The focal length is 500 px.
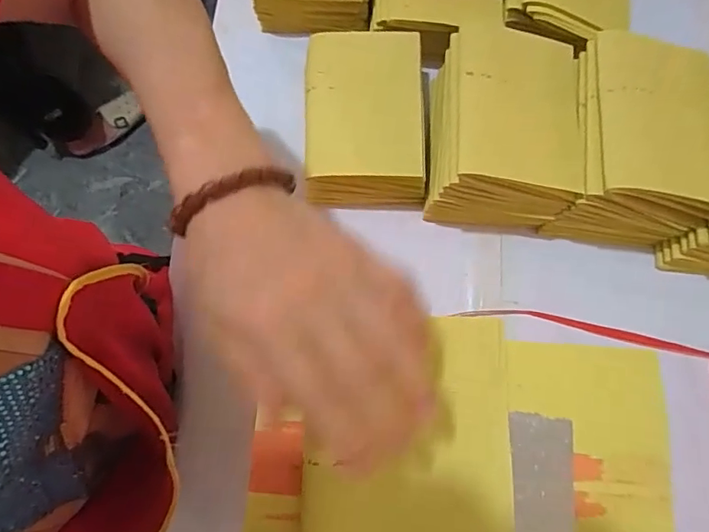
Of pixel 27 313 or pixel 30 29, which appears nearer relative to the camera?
pixel 27 313

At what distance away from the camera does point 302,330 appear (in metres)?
0.203

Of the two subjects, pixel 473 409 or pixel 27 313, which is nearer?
pixel 27 313

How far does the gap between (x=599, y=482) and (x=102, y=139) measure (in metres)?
1.582

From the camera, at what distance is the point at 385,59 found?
48.9 centimetres

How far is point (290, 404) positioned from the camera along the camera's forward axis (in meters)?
0.210

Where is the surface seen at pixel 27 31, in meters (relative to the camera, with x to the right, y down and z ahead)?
(-0.882, -0.635, 1.390)

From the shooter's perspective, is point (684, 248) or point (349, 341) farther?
point (684, 248)

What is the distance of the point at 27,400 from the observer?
0.222 metres

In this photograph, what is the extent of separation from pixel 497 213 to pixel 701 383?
0.249 meters

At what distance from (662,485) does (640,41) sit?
37.4 centimetres

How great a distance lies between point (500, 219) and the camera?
0.482m

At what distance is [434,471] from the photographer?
0.262 m

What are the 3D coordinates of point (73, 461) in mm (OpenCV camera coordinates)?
(-142, 99, 259)

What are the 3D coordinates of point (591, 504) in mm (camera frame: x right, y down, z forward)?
(128, 128, 264)

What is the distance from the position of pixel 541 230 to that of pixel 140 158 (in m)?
1.313

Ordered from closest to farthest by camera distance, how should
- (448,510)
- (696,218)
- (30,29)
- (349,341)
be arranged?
(349,341), (448,510), (696,218), (30,29)

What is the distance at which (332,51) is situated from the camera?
0.501m

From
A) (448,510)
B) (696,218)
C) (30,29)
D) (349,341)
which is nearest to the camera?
(349,341)

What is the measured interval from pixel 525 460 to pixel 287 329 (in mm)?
160

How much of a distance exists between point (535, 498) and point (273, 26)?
0.517 m

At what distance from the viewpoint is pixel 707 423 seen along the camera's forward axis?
449 millimetres

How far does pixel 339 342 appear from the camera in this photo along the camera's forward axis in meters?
0.204
